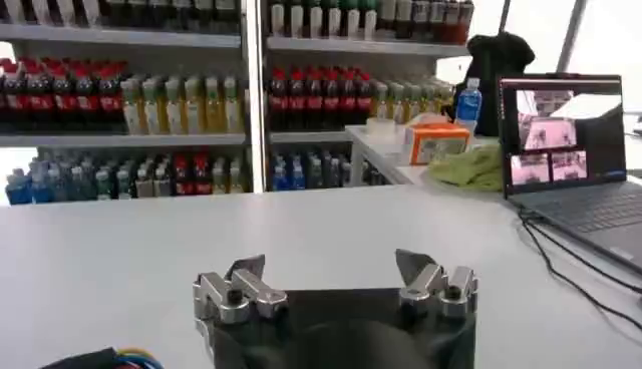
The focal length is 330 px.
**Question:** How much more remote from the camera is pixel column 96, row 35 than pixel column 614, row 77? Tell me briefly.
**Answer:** Around 376 mm, I think.

